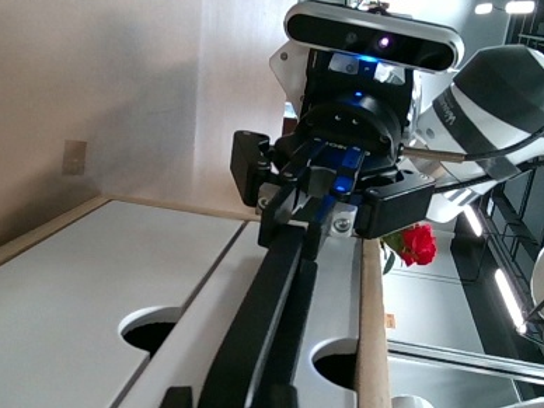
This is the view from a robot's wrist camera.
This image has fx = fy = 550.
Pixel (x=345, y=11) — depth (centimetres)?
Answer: 32 centimetres
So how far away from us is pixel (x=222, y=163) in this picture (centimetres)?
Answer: 80 centimetres
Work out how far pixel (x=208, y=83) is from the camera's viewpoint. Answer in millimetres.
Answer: 665 millimetres
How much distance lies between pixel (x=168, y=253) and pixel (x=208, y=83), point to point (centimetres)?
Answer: 40 centimetres
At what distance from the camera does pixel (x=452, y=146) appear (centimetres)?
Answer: 44 centimetres
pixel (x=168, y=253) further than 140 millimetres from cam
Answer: yep
